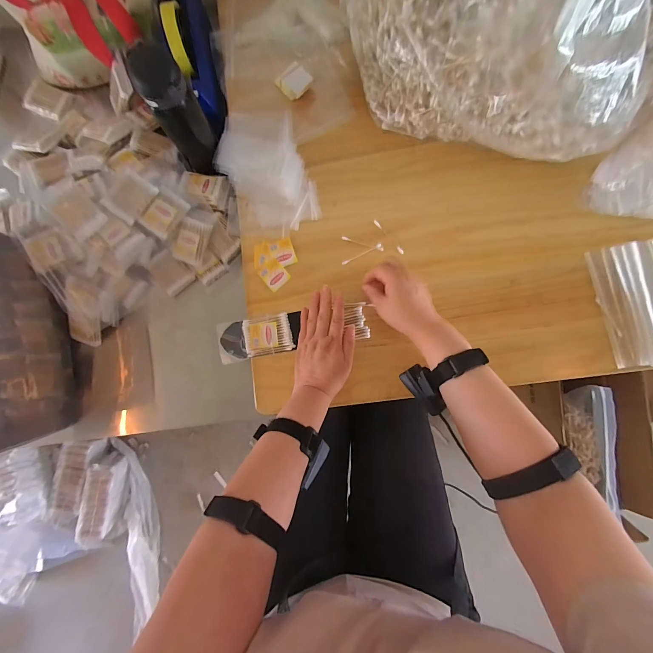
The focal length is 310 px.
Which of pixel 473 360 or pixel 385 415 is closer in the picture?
pixel 473 360

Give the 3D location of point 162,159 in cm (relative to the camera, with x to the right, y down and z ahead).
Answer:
(-27.3, -27.9, 51.0)

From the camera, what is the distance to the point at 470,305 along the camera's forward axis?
1.612ft

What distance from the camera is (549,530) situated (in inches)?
10.72

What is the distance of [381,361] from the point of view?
49.0 cm

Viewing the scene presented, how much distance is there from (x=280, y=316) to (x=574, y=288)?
0.471m

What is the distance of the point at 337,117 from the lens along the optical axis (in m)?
0.522

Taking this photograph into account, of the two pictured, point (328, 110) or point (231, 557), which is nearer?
point (231, 557)

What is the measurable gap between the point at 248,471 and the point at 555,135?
579 mm

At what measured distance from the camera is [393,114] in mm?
486

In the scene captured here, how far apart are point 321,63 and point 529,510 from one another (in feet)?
2.262

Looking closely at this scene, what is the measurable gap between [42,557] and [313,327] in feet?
3.470

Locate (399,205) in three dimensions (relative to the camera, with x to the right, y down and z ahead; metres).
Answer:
(0.120, -0.199, 0.506)

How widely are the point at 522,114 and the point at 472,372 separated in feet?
1.137

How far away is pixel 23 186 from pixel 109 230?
0.205 meters

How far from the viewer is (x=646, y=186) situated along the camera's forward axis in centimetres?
44.6

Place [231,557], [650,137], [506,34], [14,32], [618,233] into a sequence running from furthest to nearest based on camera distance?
[14,32]
[618,233]
[650,137]
[506,34]
[231,557]

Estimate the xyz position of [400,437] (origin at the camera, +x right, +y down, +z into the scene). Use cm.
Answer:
(12.0, 18.1, 49.9)

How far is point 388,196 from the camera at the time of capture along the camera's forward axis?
0.511 metres

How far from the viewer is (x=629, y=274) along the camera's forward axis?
0.477m

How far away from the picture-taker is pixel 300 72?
497 mm

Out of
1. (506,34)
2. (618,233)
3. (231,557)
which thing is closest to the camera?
(231,557)

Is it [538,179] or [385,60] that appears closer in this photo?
[385,60]
